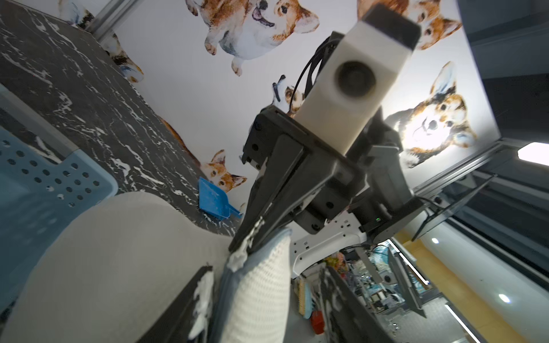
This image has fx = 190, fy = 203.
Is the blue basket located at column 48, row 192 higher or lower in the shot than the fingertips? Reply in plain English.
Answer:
The blue basket located at column 48, row 192 is higher in the shot.
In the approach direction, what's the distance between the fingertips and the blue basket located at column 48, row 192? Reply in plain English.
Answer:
Measured along the approach axis, the fingertips are short of the blue basket located at column 48, row 192 by 14.5 cm.
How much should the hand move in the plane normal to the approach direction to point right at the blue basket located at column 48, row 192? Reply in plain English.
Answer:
The sideways and vertical offset from the gripper's axis to the blue basket located at column 48, row 192 is 28.4 cm to the left and 5.0 cm down.
